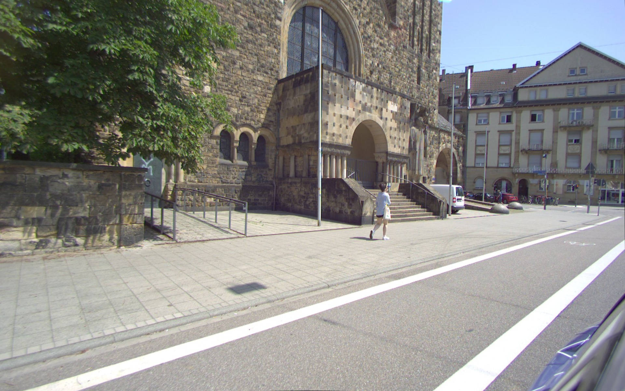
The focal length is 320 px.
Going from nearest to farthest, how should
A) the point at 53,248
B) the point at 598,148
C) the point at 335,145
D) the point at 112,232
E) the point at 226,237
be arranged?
the point at 53,248, the point at 112,232, the point at 226,237, the point at 335,145, the point at 598,148

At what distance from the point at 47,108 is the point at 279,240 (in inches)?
224

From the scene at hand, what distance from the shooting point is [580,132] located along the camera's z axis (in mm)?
49982

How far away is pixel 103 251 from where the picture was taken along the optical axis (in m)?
6.62

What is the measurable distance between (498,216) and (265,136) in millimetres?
14882

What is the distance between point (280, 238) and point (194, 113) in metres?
3.86

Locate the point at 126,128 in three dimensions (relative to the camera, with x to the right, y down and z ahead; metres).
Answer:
(-4.01, -1.33, 7.11)

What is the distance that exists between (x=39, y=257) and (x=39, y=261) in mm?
277

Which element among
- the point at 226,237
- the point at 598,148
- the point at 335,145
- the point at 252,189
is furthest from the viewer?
the point at 598,148

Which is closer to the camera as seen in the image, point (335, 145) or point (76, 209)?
point (76, 209)

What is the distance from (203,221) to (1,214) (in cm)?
558

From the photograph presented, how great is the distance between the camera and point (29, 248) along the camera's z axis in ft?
19.9

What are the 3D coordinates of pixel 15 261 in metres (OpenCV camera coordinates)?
(-5.10, 1.17, 5.64)

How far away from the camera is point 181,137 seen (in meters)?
7.59

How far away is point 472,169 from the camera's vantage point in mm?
56001

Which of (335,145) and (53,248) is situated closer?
(53,248)

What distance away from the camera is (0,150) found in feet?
18.2

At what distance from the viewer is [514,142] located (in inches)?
2106

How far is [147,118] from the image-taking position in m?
7.19

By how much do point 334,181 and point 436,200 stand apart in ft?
22.0

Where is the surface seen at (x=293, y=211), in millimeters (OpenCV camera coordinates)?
(-761, 959, 16305)

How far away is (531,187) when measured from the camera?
52.5 metres

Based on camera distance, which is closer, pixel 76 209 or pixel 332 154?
pixel 76 209
